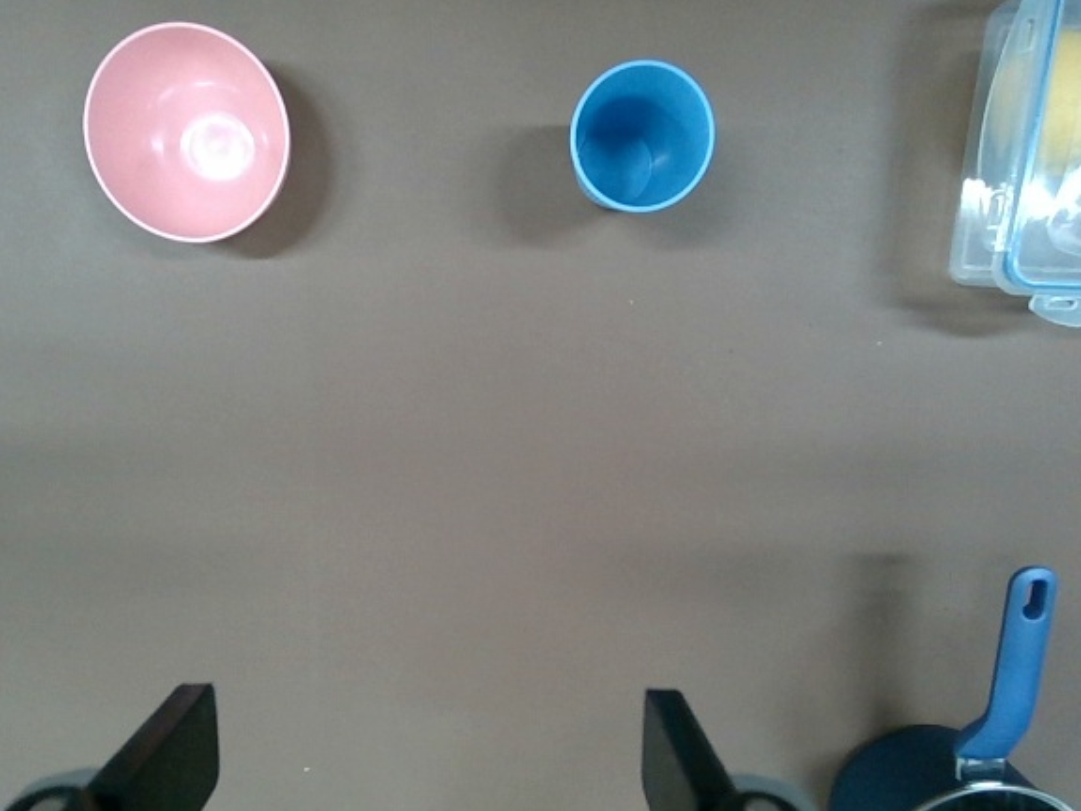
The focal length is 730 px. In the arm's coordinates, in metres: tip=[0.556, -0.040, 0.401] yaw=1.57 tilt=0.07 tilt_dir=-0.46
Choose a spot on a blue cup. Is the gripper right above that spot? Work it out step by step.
Blue cup: at (644, 117)
Spot straight below the gripper: (481, 426)
Gap right in the picture ~ 0.113 m
Gap up in the picture ~ 0.213 m
Picture right, in the arm's axes = (cos(yaw), sin(yaw)) = (cos(1.57), sin(1.57)) = (0.001, 1.000)
Picture up, in the arm's axes = (-sin(yaw), cos(yaw)) = (-1.000, 0.001)
Move = gap right * picture right + gap up * picture up = 0.113 * (0.001, 1.000) + 0.213 * (-1.000, 0.001) = (-0.213, 0.113) m
New position = tip + move = (0.556, -0.040) + (-0.213, 0.113) = (0.343, 0.073) m
Distance to move = sqrt((-0.213)**2 + 0.113**2) = 0.241 m
Lined up (within 0.02 m)? 0.241 >= 0.02, so no
